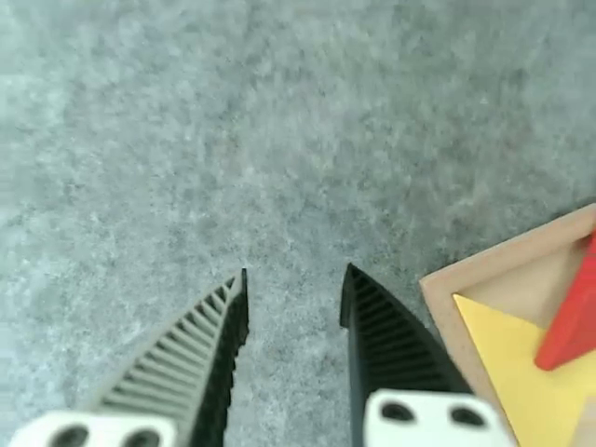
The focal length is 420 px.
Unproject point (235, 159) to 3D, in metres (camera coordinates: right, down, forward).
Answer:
(-0.027, -0.029, 0.189)

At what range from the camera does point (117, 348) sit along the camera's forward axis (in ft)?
0.626

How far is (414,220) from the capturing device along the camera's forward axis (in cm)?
18.9

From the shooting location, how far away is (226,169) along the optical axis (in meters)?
0.189

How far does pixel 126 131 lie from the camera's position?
190 millimetres

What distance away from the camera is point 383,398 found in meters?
0.078

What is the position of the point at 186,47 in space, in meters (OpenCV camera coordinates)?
(-0.049, -0.079, 0.189)

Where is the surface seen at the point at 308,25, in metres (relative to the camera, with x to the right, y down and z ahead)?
(0.006, -0.089, 0.189)

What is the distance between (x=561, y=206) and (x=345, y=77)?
11.2 centimetres

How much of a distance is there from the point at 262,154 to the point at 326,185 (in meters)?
0.032

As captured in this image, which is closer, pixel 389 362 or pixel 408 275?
pixel 389 362

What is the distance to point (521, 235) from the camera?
0.183m

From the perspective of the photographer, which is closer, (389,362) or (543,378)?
(389,362)

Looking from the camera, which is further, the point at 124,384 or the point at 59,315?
the point at 59,315

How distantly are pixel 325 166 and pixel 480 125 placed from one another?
7.1 cm

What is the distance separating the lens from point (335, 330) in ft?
0.620

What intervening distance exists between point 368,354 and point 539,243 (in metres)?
0.128

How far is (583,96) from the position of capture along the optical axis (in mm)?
188

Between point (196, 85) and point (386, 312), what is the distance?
13.5 cm

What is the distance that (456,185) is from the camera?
18.8 cm

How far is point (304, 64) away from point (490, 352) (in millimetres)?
149
